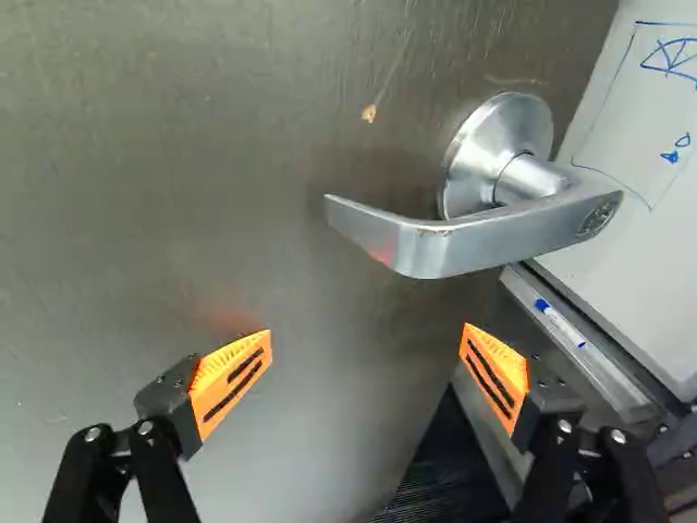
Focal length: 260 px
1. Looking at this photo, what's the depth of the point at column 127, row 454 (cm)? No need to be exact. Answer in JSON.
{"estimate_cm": 10}
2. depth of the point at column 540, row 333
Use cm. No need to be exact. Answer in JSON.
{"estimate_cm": 57}
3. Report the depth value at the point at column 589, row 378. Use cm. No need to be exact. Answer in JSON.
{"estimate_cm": 44}
